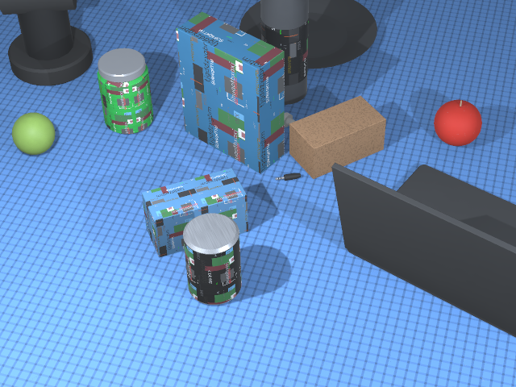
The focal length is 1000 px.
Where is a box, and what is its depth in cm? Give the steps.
Pixel: (337, 136)
Edges: (292, 155), (382, 117)
Size in pixels = sqrt((382 - 292)^2 + (155 - 117)^2) = 98 px
Physical size: about 15.2 cm
Depth = focal length * physical size / size in pixels = 1000 * 15.2 / 98 = 155.1 cm
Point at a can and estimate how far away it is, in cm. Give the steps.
Pixel: (213, 258)
Edges: (209, 213), (215, 304)
Size in pixels = sqrt((215 - 209)^2 + (304 - 213)^2) = 91 px
Physical size: about 12.6 cm
Depth = focal length * physical size / size in pixels = 1000 * 12.6 / 91 = 138.5 cm
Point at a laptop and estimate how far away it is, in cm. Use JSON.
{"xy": [435, 239], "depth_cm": 124.8}
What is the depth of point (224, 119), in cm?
153.8
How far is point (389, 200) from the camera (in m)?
1.245
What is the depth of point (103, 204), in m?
1.513
